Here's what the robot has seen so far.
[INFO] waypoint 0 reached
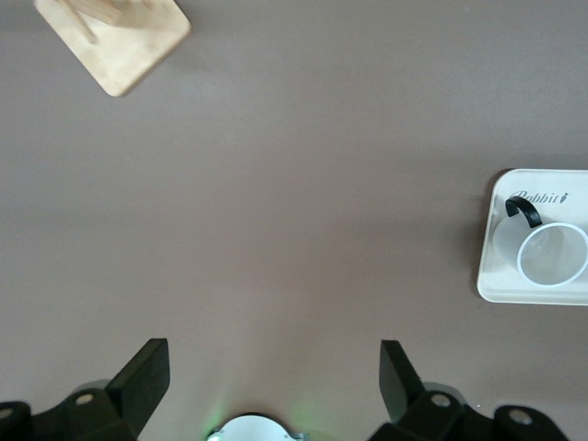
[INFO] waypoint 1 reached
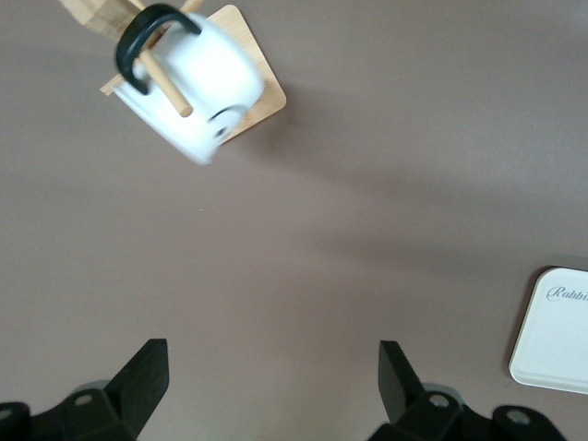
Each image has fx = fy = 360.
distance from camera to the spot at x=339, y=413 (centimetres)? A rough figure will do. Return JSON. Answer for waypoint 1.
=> {"result_cm": 66}
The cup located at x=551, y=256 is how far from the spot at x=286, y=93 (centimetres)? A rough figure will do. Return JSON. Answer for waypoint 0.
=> {"result_cm": 47}
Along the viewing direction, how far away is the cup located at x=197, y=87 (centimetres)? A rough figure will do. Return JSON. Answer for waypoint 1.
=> {"result_cm": 27}
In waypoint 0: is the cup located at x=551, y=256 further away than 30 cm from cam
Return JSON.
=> {"result": true}
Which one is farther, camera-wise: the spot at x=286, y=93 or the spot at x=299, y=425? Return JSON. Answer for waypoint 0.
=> {"result": "spot at x=299, y=425"}
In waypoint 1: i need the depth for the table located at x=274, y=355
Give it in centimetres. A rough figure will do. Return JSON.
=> {"result_cm": 64}
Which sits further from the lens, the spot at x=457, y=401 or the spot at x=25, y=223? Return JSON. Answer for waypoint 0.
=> {"result": "spot at x=25, y=223"}
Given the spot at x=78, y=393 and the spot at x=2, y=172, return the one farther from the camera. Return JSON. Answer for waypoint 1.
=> {"result": "spot at x=2, y=172"}
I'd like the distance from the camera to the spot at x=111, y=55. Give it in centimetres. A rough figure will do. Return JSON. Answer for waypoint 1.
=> {"result_cm": 54}
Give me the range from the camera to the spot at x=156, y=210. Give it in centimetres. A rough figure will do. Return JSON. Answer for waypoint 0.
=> {"result_cm": 59}
